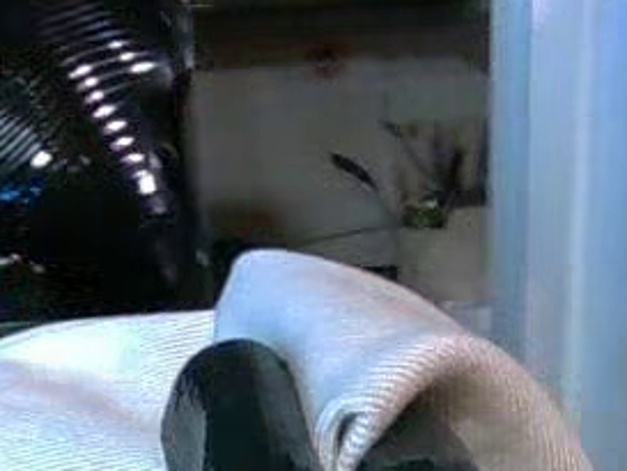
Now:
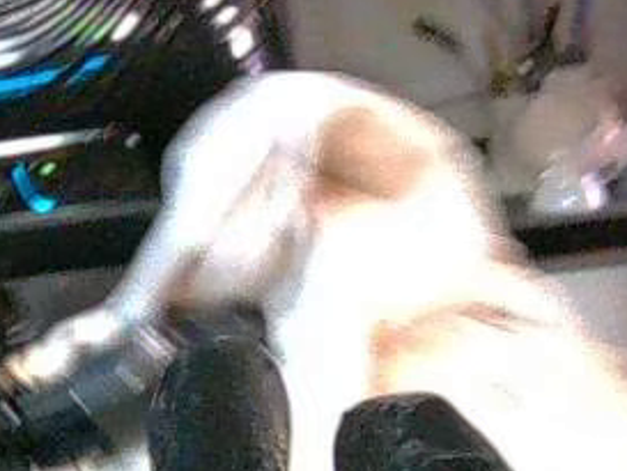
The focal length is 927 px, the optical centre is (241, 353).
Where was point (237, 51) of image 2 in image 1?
[143, 189]
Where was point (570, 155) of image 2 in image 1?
[472, 288]
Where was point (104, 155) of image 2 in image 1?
[14, 279]
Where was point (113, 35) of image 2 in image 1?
[24, 171]
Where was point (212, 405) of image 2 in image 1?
on the gripper
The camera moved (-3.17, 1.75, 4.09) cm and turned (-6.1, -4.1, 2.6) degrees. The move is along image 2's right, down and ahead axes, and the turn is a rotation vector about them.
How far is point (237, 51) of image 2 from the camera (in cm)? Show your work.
Match in image 1: (143, 189)
Lens distortion: small
With the camera's turn undone = (143, 189) rotated by (6.1, 4.1, -2.6) degrees = (198, 89)
Parallax in x = 198 - 237 = -39 px
Pixels from centre = 198 - 241 = -43 px
Depth = (focal length * move right - pixels from centre * move ahead) / parallax = (927 * (-3.17) - (-43) * 4.09) / (-39) = (-2938.59 - (-175.87)) / (-39) = -2762.72 / (-39) = 70.8 cm
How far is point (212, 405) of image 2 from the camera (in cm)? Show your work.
Match in image 1: it moves with the camera, so can't triangulate
Depth ~ 8.8 cm
